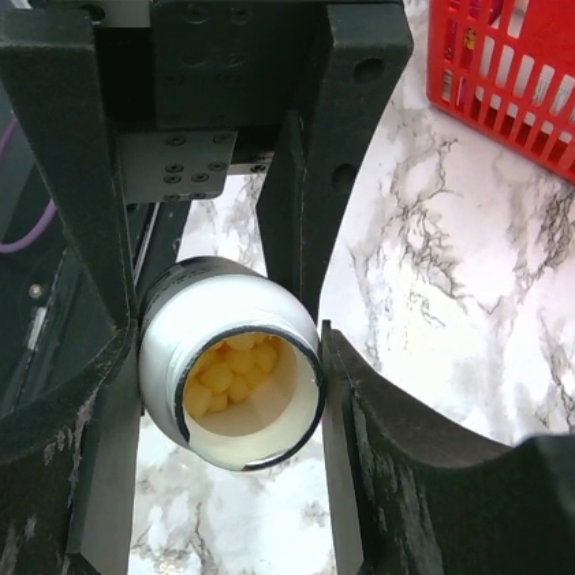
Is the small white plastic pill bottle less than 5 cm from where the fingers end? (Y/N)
Y
